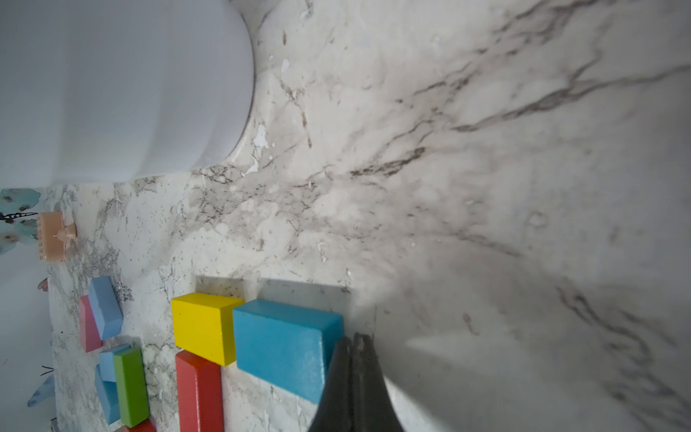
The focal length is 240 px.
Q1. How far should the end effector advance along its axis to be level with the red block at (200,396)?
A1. 2.3 centimetres.

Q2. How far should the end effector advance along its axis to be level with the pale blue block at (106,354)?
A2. 10.2 centimetres.

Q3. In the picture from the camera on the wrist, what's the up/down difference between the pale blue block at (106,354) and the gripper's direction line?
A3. Down 14.9 centimetres.

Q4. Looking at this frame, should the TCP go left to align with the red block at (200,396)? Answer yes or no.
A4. Yes.

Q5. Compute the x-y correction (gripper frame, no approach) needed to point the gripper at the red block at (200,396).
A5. Left 9.1 centimetres, then down 7.2 centimetres.

